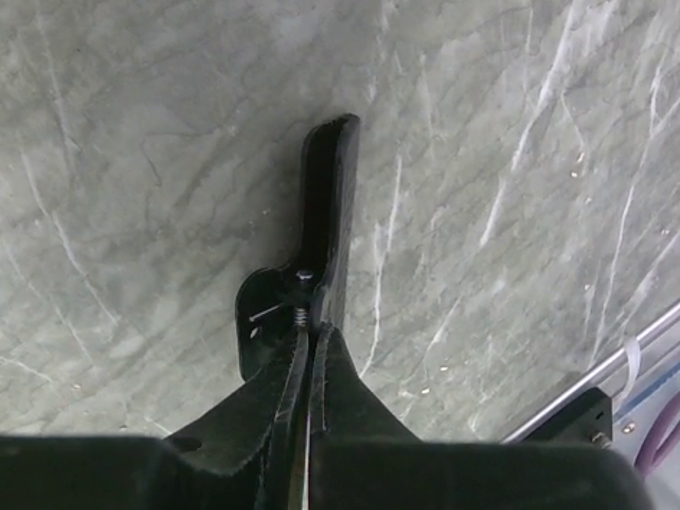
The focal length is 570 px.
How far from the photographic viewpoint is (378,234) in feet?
0.582

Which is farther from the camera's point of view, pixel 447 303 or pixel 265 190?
pixel 447 303

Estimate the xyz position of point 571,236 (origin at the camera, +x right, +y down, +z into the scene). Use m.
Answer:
(0.093, -0.007, 0.229)

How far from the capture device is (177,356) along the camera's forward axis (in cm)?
16.3

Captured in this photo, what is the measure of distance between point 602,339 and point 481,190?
0.150 meters

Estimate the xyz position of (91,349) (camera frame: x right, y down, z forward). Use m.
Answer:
(-0.066, 0.025, 0.148)

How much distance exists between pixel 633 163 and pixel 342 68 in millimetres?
142

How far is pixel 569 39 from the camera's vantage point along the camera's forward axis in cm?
17.5

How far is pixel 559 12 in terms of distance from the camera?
6.59 inches

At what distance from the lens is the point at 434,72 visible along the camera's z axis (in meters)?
0.157

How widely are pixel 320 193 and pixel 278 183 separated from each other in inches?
0.46

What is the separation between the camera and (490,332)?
237 mm

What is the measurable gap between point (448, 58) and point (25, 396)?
14.5 centimetres

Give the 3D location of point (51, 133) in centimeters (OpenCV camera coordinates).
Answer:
(-6.0, -2.5, 11.7)

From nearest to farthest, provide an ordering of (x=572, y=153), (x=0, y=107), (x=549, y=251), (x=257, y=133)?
1. (x=0, y=107)
2. (x=257, y=133)
3. (x=572, y=153)
4. (x=549, y=251)

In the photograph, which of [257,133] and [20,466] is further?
[257,133]

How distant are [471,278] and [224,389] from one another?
0.323 ft

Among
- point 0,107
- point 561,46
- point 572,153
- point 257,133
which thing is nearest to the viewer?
point 0,107

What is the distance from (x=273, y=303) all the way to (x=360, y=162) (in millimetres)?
47

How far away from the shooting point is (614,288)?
0.270 metres

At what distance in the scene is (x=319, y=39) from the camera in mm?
135

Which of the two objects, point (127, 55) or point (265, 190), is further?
point (265, 190)

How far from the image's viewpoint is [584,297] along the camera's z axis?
0.854 ft
